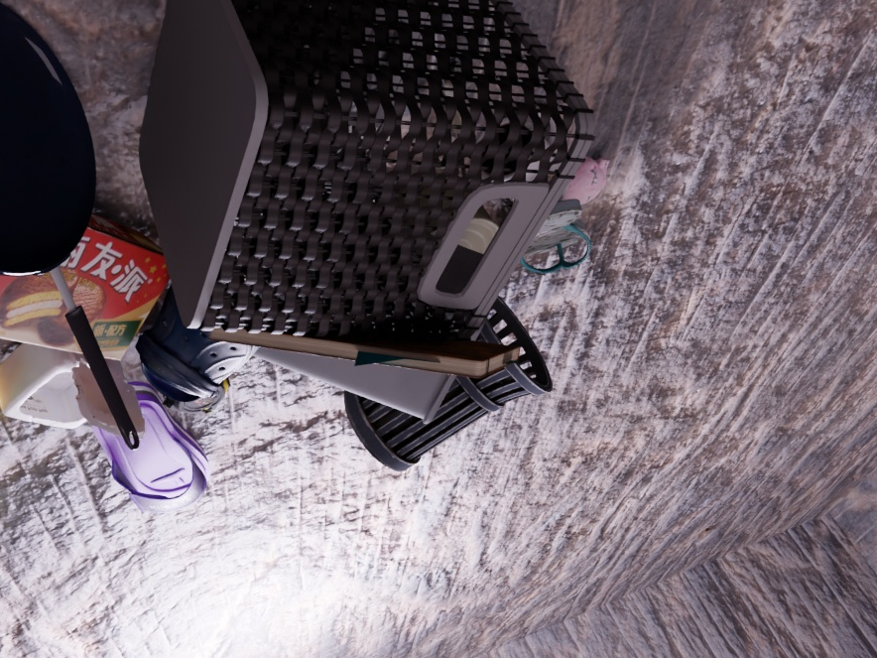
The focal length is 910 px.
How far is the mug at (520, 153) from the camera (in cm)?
96.6
